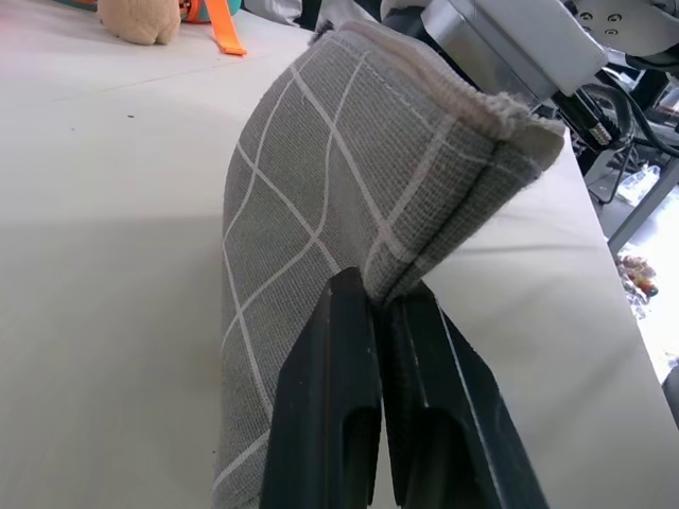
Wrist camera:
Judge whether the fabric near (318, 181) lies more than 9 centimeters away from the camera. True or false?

True.

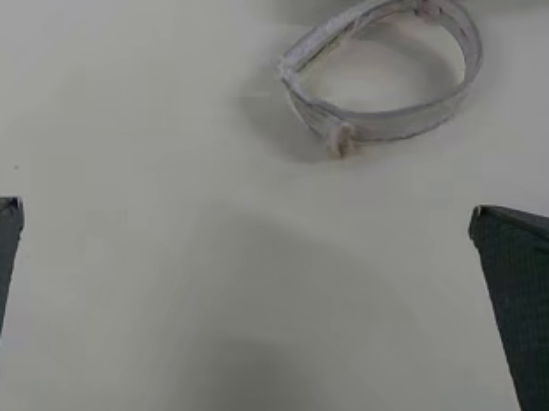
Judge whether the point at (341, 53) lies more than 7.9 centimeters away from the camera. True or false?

True.

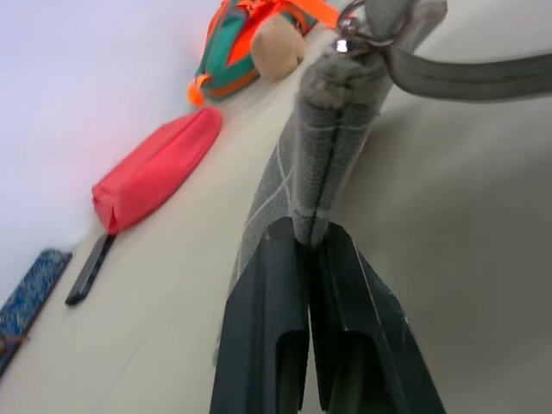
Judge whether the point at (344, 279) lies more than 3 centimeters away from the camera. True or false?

True.

